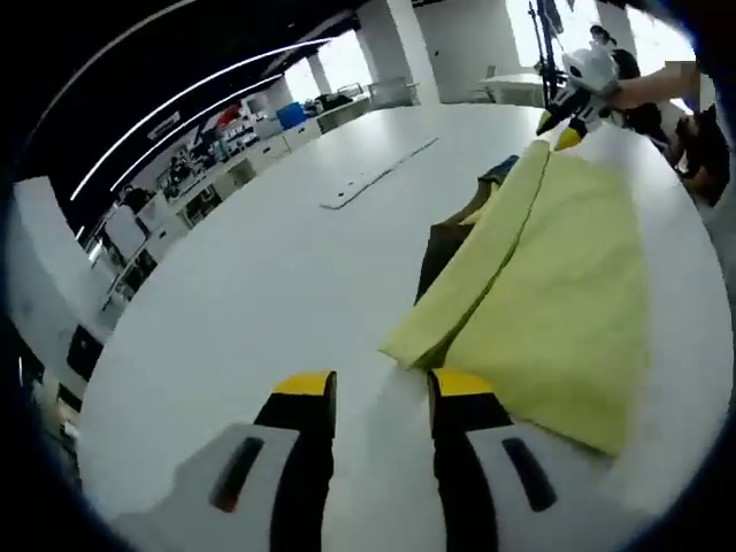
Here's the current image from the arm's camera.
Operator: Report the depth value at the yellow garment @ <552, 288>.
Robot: Approximately 15.4 centimetres.
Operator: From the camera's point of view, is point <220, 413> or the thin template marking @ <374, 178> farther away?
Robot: It would be the thin template marking @ <374, 178>.
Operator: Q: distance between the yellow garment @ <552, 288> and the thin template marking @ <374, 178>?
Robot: About 31.7 centimetres.
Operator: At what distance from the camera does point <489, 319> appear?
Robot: Maybe 15.8 centimetres.
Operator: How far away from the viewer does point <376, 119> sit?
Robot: Close to 78.8 centimetres.
